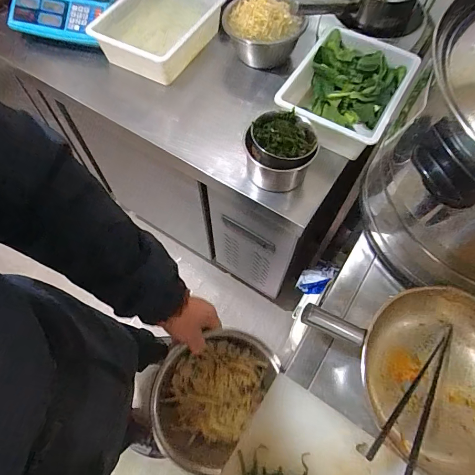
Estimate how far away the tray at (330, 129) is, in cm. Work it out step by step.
Edges: (379, 40), (321, 146)
Real size ≈ 29.2 cm
Apparent size = sqrt((379 - 321)^2 + (146 - 40)^2) = 121 px
Focal length ≈ 350 px
Depth = focal length * real size / apparent size = 350 * 29.2 / 121 = 84.5 cm
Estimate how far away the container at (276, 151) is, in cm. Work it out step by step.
Edges: (281, 111), (281, 193)
Real size ≈ 17.7 cm
Apparent size = 193 - 111 = 82 px
Depth = focal length * real size / apparent size = 350 * 17.7 / 82 = 75.5 cm
